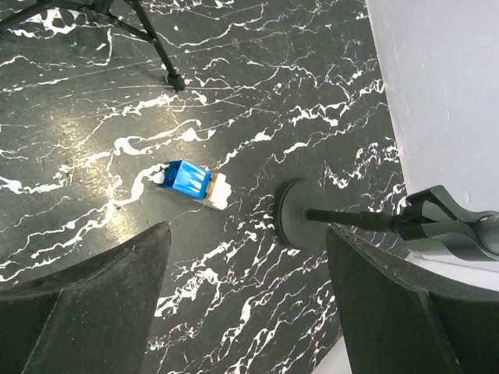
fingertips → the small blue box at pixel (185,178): 188 millimeters
